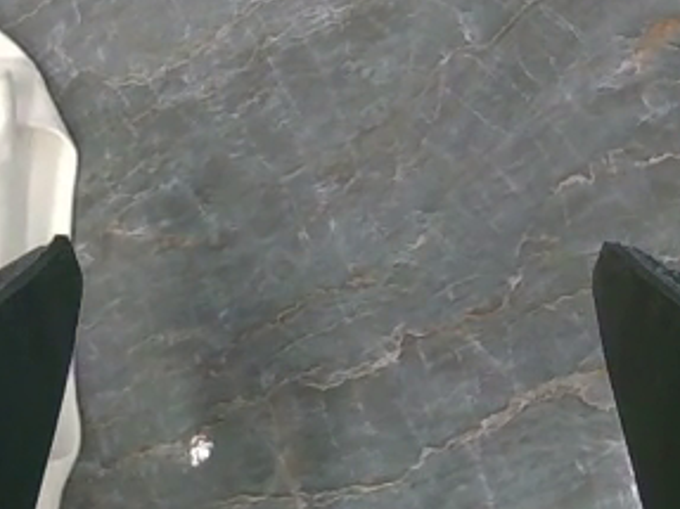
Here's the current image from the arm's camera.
The spot at column 557, row 155 sits 14 in from the camera.
Comparing the spot at column 1, row 424 with the spot at column 254, row 136, the nearer to the camera is the spot at column 1, row 424.
The depth of the spot at column 287, row 211 is 14 in.
The camera is separated from the spot at column 418, row 398 by 14 in.
From the spot at column 614, row 465 to the spot at column 418, row 398 it is 3 in.
